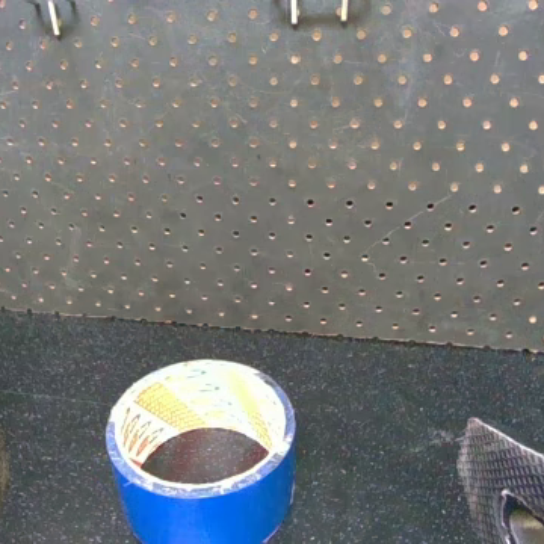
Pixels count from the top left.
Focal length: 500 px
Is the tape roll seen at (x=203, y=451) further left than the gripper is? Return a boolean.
true
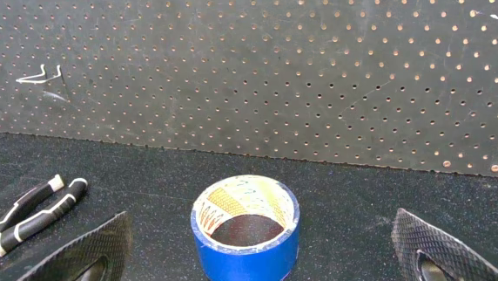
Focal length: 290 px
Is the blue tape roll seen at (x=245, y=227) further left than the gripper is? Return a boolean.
true
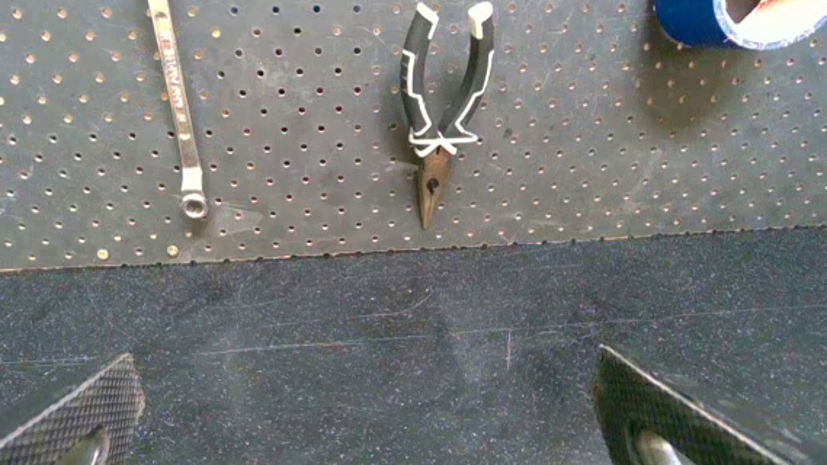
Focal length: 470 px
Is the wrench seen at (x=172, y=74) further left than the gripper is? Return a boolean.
true
